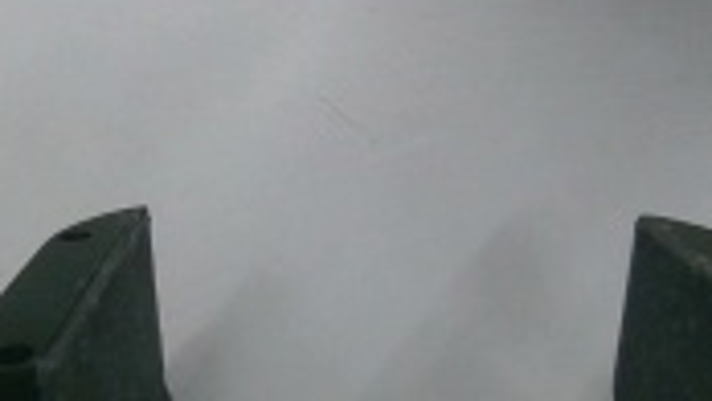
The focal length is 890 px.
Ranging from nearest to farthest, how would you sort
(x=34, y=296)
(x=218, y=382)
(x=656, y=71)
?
(x=34, y=296), (x=218, y=382), (x=656, y=71)

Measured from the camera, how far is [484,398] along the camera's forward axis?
0.378 feet

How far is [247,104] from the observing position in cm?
13.9

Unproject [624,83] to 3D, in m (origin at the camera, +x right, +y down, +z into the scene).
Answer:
(0.042, -0.018, 0.145)

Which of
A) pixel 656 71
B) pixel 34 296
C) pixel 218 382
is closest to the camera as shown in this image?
pixel 34 296

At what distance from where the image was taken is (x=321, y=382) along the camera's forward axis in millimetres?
115

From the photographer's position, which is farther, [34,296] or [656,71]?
[656,71]

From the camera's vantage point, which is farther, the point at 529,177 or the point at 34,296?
the point at 529,177

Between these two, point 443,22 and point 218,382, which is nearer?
point 218,382

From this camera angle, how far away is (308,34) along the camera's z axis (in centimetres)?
14.8

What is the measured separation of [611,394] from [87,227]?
0.07 metres

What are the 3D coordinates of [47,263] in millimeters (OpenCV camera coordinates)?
(-30, 6, 86)

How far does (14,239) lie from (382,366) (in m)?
0.06

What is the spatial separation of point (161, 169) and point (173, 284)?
19 millimetres

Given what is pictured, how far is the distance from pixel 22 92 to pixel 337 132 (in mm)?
49

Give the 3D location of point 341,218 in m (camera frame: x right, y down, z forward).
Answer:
(-0.002, 0.003, 0.129)

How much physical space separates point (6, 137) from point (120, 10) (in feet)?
0.10

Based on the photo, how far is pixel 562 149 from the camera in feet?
0.45

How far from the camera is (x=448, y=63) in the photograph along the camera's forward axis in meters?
0.15

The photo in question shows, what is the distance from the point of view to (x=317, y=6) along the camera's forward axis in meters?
0.15

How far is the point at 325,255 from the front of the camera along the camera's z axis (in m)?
0.13

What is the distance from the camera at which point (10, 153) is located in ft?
0.43

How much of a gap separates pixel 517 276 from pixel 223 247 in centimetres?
4.2
